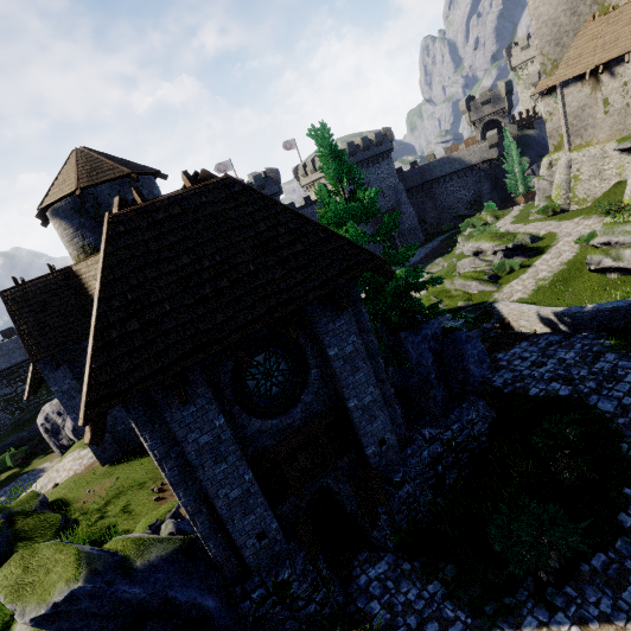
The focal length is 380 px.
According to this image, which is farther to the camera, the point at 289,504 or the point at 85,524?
the point at 85,524

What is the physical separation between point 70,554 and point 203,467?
314 centimetres

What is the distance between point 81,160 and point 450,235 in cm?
4971

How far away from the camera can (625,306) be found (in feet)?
45.4

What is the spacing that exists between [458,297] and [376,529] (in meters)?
19.4

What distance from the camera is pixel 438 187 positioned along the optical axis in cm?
6201

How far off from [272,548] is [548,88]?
132 feet

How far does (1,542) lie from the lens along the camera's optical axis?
12.5m

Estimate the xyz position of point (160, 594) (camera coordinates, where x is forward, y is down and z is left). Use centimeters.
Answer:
(739, 569, 315)

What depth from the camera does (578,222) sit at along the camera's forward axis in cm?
2985

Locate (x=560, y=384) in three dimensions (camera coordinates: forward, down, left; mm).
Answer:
(12240, 2203, -7670)

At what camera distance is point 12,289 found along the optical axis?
16516 millimetres

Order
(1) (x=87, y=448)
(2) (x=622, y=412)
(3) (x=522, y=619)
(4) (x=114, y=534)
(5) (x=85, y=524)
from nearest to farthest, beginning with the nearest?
(3) (x=522, y=619), (2) (x=622, y=412), (4) (x=114, y=534), (5) (x=85, y=524), (1) (x=87, y=448)

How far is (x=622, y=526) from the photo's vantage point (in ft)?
29.5

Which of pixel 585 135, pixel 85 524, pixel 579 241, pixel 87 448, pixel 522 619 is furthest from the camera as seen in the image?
pixel 585 135

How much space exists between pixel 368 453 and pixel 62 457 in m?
20.7

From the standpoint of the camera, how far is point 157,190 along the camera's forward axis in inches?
764

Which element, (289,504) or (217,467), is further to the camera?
(289,504)

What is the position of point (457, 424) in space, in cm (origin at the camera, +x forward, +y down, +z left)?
(1133, 322, -417)

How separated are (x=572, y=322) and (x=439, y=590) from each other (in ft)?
35.5

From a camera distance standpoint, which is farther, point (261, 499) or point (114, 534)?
point (114, 534)

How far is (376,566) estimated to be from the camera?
10039 millimetres

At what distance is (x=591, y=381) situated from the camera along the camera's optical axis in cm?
1190
